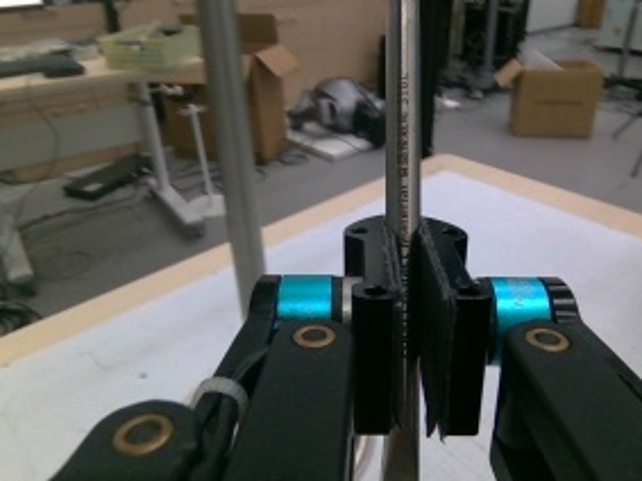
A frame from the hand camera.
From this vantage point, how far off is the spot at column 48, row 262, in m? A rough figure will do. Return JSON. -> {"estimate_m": 1.80}
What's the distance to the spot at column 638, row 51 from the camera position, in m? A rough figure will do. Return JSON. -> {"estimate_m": 3.88}
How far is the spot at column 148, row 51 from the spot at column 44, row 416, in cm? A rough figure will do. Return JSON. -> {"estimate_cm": 130}
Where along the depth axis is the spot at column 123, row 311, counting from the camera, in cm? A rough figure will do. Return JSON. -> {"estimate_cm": 49}
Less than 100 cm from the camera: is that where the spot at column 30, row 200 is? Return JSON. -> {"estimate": false}
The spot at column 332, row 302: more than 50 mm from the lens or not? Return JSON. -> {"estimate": true}
